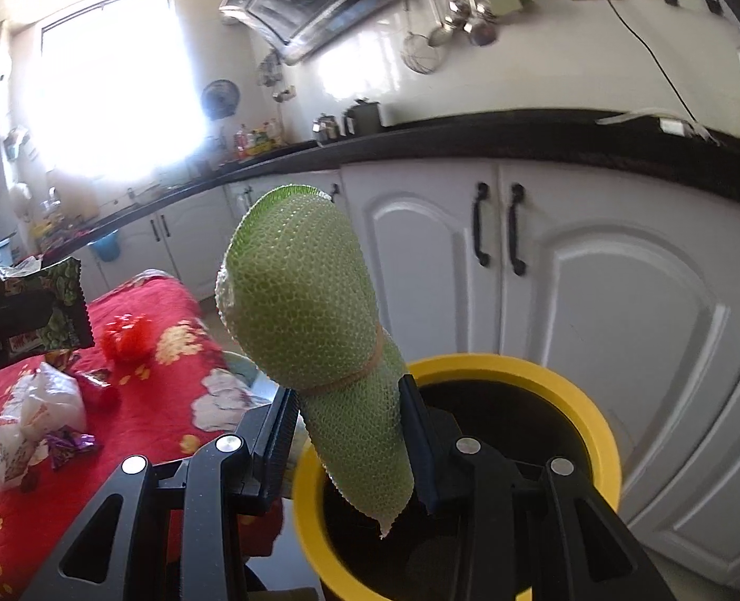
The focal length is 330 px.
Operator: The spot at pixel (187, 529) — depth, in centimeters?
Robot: 4.4 cm from the camera.
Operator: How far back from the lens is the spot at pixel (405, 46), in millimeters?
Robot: The spot at pixel (405, 46) sits about 887 mm away.
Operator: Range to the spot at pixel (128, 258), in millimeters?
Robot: 1355 mm or so.
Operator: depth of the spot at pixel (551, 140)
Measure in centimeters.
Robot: That's 28.2 cm.
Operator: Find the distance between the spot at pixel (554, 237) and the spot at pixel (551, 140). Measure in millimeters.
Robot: Somewhere around 123 mm.
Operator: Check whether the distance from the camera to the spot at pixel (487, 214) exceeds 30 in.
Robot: no
